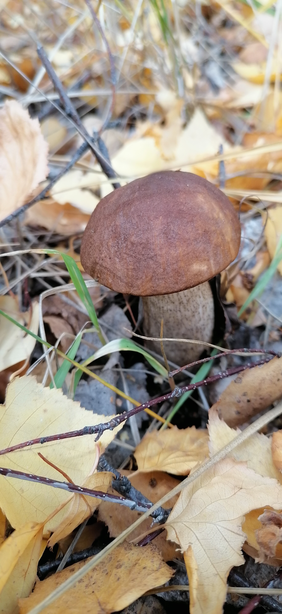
The narrow grass leaf at (121, 348) is how far from the camera? Tell me briefly.

Looks like 7.4 inches.

Guess how far the dry brown leaf at (128, 516) is from the lens. Tell me briefly.

Approximately 6.1 inches.

In this picture, how far from the camera is the green grass blade at (80, 287)? Tell me briefly.

7.4 inches, roughly.

Who is nearer to the camera, the dark brown branch at (75, 115) or the mushroom at (165, 253)? Tell me briefly.

the mushroom

Depth to the spot at (207, 243), please. Tell me briefly.

Estimated at 6.5 inches.

Based on this photo, what's the distance between the mushroom at (165, 253) and the dark brown branch at (75, 115)? Tell me briefly.

I'd say 3.7 inches.

How far away from the viewer does the spot at (64, 518) sit? Tell me briefly.

Somewhere near 5.2 inches.

How far does the camera sit from the spot at (10, 157)? Tell me briefly.

It's 7.7 inches away.

